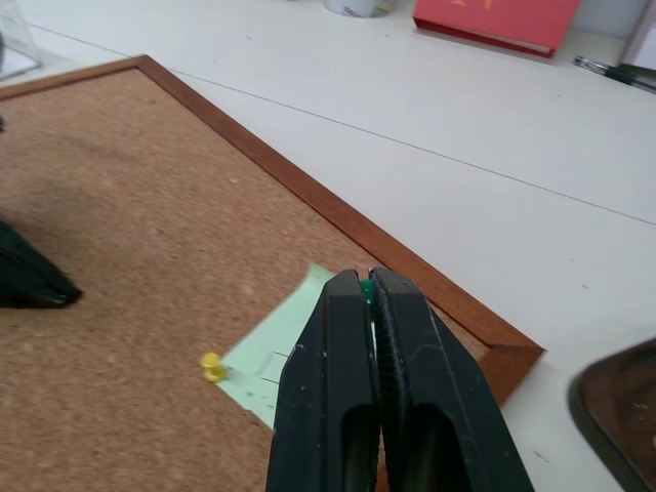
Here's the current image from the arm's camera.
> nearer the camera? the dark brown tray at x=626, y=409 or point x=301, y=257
The dark brown tray at x=626, y=409.
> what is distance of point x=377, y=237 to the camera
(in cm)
22.4cm.
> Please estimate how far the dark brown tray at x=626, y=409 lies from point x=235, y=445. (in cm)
15.4cm.
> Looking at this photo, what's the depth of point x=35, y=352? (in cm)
16.5cm.
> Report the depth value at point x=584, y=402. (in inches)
6.3in.
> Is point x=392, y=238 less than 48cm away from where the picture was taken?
Yes.
